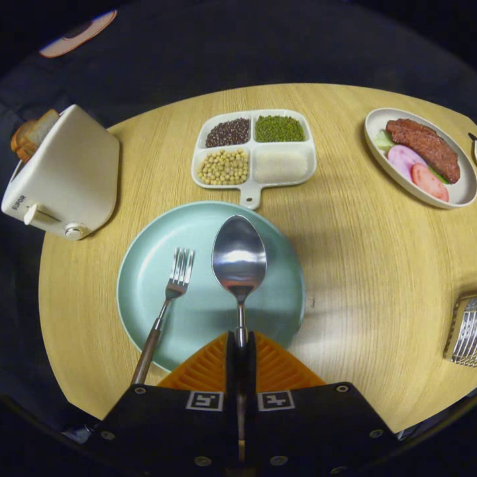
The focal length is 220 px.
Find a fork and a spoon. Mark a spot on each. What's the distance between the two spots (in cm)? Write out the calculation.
Fork: pixel (181, 265), depth ≈ 24.4 cm
Spoon: pixel (238, 246), depth ≈ 16.7 cm
Offset in the image plane ≈ 7.1 cm
Depth offset = 24.4 − 16.7 = 7.7 cm
Straight-line distance = √(offset in the image plane² + depth offset²) = √(7.1² + 7.7²) = 10.5 cm
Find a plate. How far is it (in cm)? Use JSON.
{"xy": [202, 312], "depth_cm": 22.6}
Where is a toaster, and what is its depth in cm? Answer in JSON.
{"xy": [61, 187], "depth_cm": 19.0}
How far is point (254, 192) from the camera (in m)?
0.237
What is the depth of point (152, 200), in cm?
29.5
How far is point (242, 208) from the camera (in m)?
0.216
